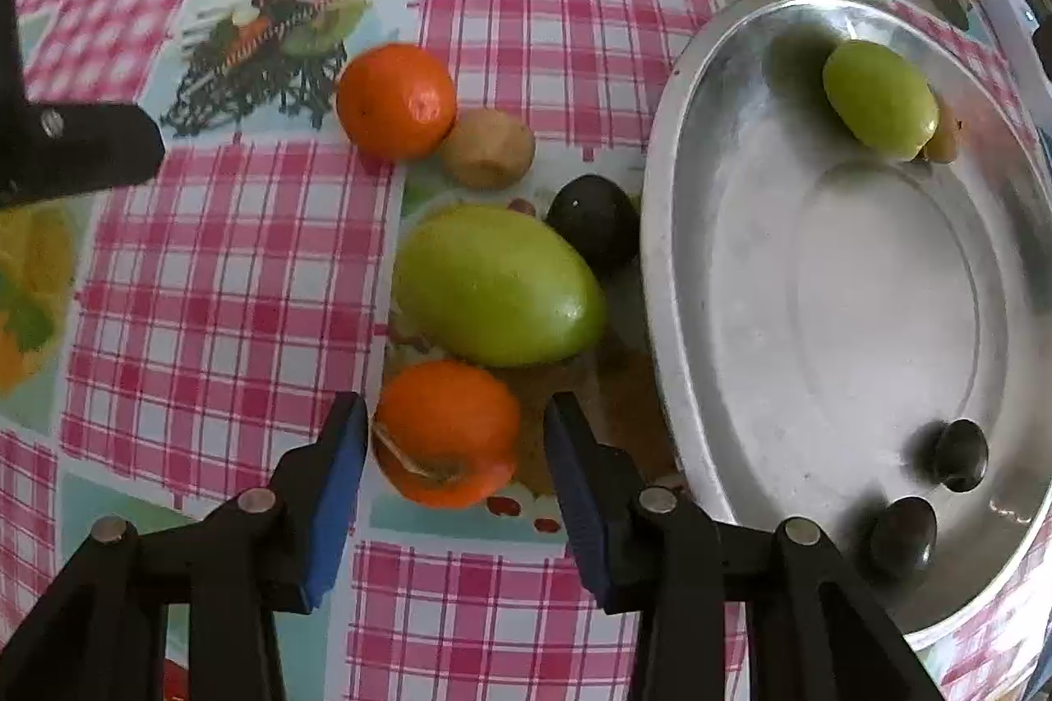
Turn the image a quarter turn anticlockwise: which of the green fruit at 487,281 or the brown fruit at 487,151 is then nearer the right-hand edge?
the green fruit
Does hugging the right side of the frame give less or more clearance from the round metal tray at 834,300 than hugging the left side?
less
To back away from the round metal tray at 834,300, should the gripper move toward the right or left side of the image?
left
